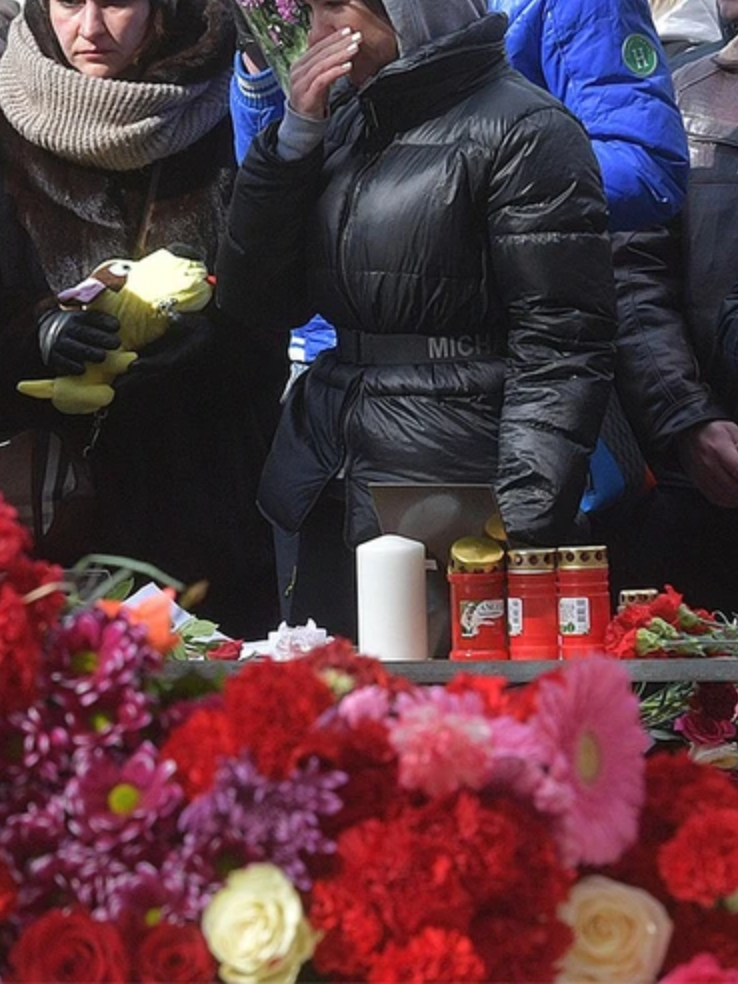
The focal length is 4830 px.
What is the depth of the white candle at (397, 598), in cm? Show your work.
Edges: (390, 535), (394, 662)
Actual span: about 17.9 cm
Span in the image = sqrt((394 - 390)^2 + (662 - 535)^2) = 127 px
Distance from the camera = focal length * actual span / span in the image = 4830 * 17.9 / 127 = 680.8 cm
